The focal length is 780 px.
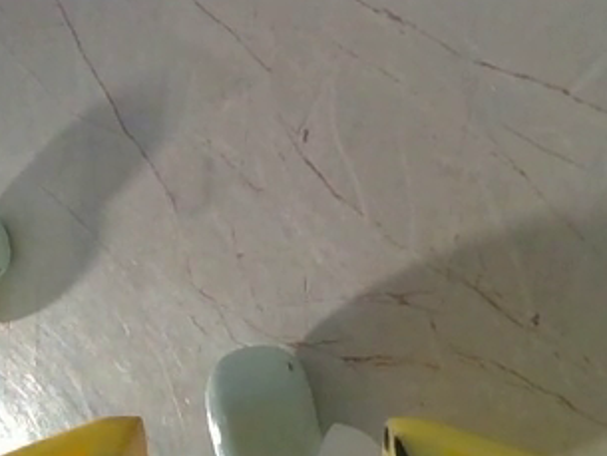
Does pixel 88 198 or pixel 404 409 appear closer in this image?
pixel 404 409

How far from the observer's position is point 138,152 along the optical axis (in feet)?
0.40

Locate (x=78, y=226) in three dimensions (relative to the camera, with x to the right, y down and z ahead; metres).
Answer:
(-0.039, 0.000, 0.132)

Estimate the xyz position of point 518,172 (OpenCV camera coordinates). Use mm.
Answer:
(25, -7, 92)

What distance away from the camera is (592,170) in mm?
87

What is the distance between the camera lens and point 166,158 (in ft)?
0.39

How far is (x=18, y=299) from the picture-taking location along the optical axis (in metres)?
0.14

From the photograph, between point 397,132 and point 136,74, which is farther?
point 136,74

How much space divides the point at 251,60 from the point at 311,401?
0.157ft

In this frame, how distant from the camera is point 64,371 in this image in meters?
0.14

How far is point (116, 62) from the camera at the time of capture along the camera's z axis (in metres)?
0.12

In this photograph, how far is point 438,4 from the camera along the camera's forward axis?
9.3 centimetres

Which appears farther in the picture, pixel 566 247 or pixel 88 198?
pixel 88 198

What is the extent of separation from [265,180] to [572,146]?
4.1 cm

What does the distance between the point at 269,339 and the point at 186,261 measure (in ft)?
0.06

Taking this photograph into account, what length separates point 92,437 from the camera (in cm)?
8.4

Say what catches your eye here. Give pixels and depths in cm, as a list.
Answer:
- pale green earbud (261,425): 10.3 cm
